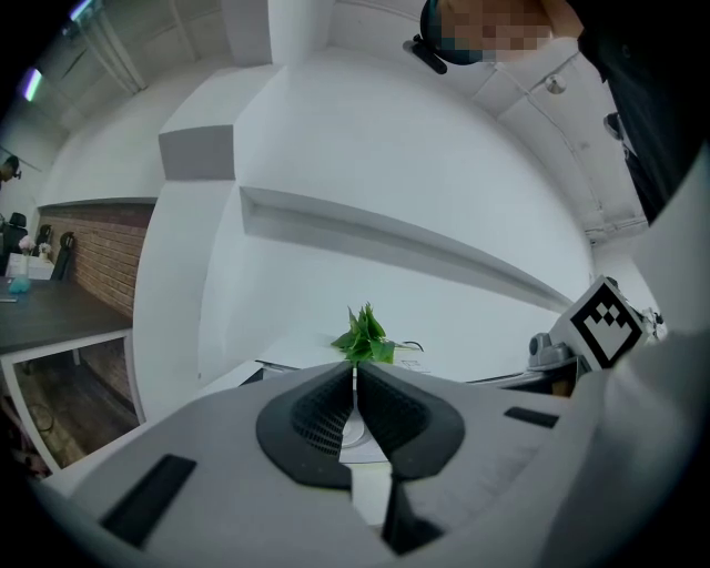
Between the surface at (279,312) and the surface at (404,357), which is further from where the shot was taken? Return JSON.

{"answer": "surface at (279,312)"}

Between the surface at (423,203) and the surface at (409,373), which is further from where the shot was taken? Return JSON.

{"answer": "surface at (423,203)"}

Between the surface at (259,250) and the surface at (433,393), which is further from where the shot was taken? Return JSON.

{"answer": "surface at (259,250)"}

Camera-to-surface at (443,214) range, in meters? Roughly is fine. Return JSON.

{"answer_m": 0.65}

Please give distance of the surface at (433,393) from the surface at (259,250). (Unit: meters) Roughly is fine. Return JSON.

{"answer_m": 0.77}

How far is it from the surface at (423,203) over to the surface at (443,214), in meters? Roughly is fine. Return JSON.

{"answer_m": 0.11}

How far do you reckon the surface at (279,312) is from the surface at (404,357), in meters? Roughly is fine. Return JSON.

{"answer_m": 0.53}

